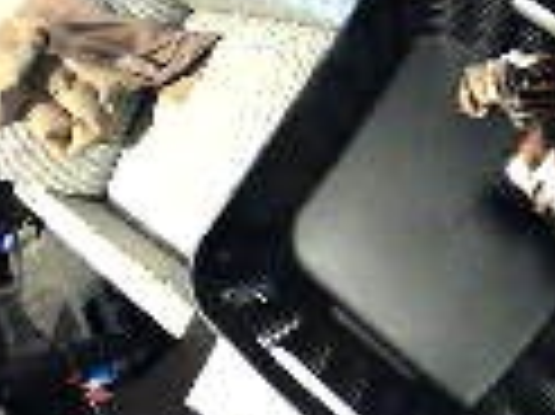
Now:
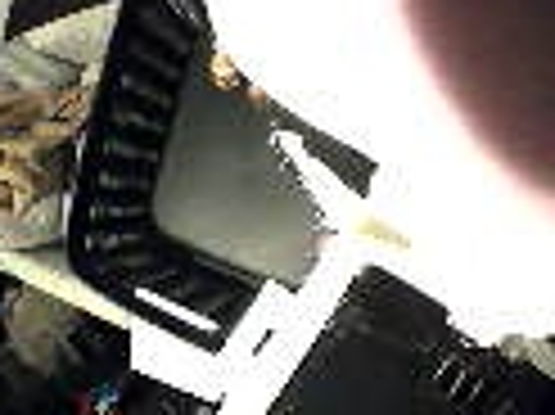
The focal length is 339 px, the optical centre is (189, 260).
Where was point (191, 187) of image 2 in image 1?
[355, 212]
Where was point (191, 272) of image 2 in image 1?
[322, 325]
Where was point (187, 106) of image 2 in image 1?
[383, 107]
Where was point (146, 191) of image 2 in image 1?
[298, 198]
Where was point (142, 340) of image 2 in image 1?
[214, 376]
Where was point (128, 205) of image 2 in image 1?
[277, 213]
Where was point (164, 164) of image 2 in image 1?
[333, 169]
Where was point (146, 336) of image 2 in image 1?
[223, 374]
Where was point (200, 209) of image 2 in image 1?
[366, 252]
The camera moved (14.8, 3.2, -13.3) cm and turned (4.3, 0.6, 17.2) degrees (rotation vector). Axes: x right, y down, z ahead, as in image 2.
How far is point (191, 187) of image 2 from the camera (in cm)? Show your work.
In image 1: (355, 212)
Lens distortion: too large to triangulate
Depth: about 44.8 cm
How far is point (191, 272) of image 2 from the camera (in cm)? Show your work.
In image 1: (322, 325)
Lens distortion: too large to triangulate
Depth: about 45.7 cm
